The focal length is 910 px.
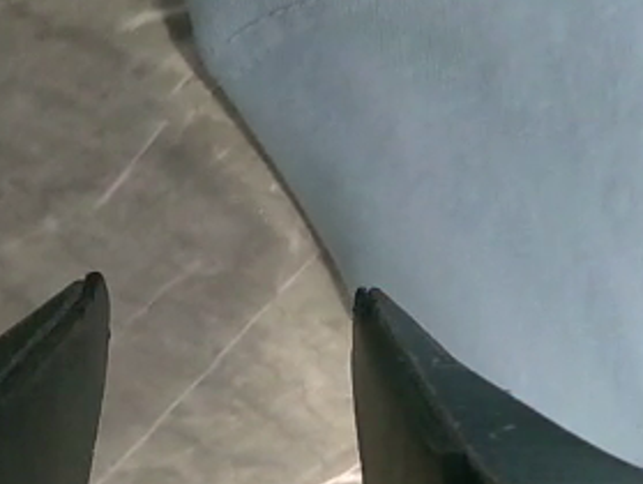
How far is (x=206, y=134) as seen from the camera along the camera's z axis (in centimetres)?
16.7

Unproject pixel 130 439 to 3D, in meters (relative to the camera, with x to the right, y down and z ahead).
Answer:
(-0.042, 0.043, 0.195)

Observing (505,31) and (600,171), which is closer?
(505,31)

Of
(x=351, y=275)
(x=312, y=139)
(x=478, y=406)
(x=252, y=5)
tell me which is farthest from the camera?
(x=351, y=275)

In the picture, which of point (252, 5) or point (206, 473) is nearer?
point (252, 5)

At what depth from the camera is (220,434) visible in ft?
0.676

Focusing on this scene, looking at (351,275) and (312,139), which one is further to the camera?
(351,275)

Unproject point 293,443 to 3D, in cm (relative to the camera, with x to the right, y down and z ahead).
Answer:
(-0.7, 4.8, 21.9)

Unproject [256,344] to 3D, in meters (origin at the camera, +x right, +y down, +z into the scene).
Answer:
(-0.014, 0.022, 0.198)

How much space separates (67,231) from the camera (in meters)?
0.164

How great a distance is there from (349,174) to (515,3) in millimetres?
48

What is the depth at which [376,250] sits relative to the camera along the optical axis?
19.9 centimetres

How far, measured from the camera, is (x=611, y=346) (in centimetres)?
25.6

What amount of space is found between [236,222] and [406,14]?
0.052 metres

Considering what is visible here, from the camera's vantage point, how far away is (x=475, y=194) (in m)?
0.205

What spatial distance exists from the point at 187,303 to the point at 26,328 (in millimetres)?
68

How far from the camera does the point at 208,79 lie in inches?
6.39

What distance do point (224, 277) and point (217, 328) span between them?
0.012 meters

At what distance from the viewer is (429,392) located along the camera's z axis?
99 millimetres

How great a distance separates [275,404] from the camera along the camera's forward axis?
0.209 m

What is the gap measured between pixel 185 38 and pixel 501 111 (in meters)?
0.075

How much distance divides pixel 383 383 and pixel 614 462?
0.036 m

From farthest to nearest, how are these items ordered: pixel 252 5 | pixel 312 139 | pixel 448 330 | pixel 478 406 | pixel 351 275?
pixel 448 330 → pixel 351 275 → pixel 312 139 → pixel 252 5 → pixel 478 406
